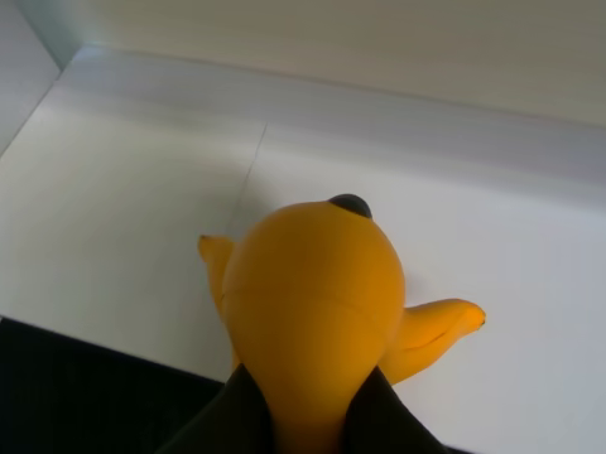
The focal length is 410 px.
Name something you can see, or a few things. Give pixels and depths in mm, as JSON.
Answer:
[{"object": "orange duck", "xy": [314, 309], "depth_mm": 71}]

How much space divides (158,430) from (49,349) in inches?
2.97

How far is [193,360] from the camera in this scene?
0.20 meters

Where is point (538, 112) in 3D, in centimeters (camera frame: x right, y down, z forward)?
(14.6, -7.1, 25.9)

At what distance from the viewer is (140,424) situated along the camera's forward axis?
7.60 inches

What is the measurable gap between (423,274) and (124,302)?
15.7 cm

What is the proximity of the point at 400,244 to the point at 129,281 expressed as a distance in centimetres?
14.8

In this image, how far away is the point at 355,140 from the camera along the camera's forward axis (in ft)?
0.84

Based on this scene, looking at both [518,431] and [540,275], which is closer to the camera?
[518,431]

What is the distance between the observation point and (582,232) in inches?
8.86

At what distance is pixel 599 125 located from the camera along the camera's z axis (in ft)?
0.84

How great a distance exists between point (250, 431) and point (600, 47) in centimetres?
25.3

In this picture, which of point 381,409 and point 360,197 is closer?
point 381,409

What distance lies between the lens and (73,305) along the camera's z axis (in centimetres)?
21.0

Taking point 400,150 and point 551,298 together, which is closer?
point 551,298

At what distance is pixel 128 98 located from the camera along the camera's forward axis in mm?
279

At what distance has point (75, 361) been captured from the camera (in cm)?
20.7

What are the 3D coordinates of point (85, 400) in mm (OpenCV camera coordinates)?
(-109, 87, 200)
